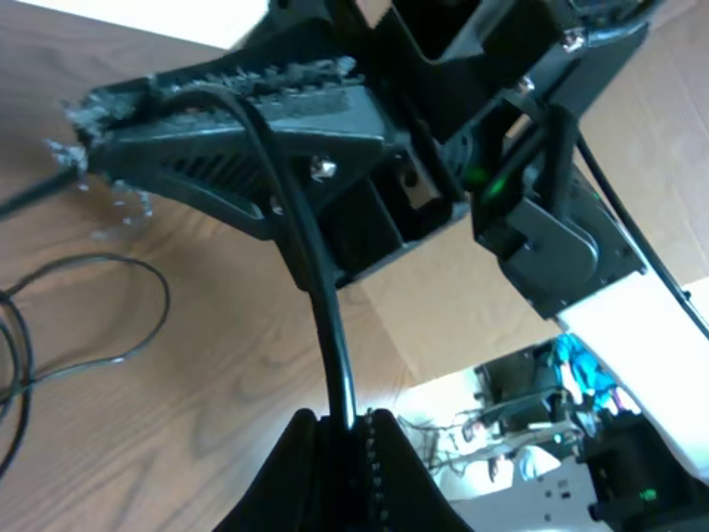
The spot at 662,486 or the spot at 155,250, farther from camera? spot at 155,250
Estimate depth: the spot at 696,243. Give it in cm. Leave out the unit. 81.2
how far is the spot at 6,56 from the spot at 696,243 in real life
Give it in cm. Leave out the unit. 102.4
Estimate depth: the spot at 6,56. Give it in cm. Leave out the unit. 52.1
If you measured from the camera, would the spot at 45,213 or the spot at 616,311 be closer? spot at 616,311
camera to the spot at 139,479 distance pls
Give it in cm. Leave out the unit. 44.5
Any idea how far the spot at 45,213 is from the spot at 139,479? Give it in cm. Leave out the unit. 28.1
